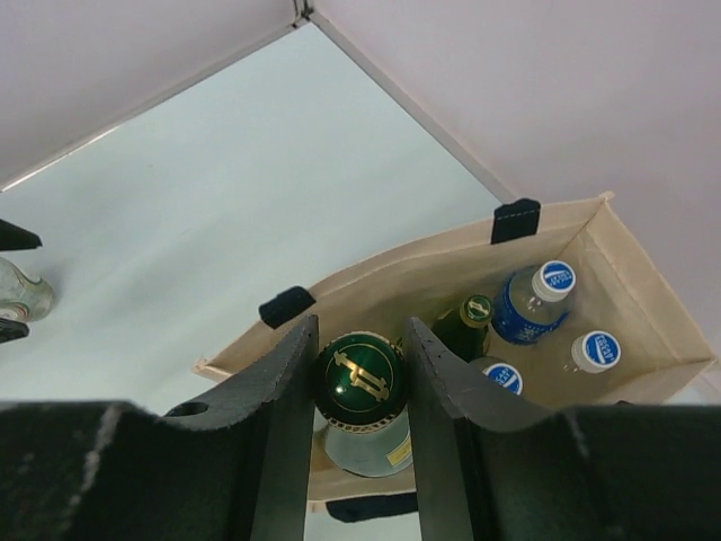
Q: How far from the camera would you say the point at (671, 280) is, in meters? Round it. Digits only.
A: 0.49
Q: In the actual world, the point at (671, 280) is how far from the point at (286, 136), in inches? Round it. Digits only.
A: 22
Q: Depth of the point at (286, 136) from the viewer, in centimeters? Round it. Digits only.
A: 69
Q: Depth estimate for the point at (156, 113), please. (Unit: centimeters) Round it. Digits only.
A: 72
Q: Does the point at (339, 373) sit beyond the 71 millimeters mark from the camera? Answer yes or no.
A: Yes.
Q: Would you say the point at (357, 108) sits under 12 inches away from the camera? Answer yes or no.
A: No.
